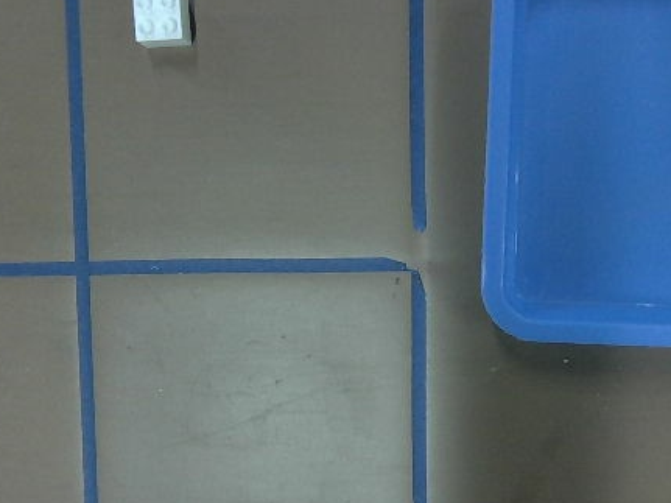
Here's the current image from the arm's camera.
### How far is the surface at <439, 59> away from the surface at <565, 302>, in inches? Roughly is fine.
7

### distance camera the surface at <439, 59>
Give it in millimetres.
498

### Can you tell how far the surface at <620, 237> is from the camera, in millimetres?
481

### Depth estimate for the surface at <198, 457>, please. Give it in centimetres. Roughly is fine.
53

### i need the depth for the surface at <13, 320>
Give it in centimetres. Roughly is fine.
55

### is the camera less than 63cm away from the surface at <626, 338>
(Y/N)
Y

